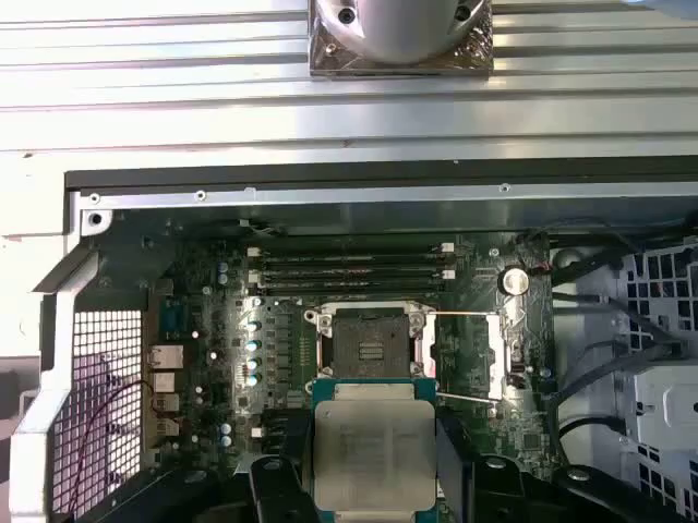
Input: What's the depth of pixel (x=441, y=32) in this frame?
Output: Maybe 13.4 inches.
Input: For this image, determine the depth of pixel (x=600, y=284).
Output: I'd say 13.9 inches.
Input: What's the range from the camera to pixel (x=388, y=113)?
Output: Maybe 14.9 inches.
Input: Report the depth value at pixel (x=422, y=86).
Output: Depth: 14.9 inches.
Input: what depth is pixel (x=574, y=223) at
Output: Close to 12.7 inches.
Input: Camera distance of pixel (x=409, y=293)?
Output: 13.3 inches.
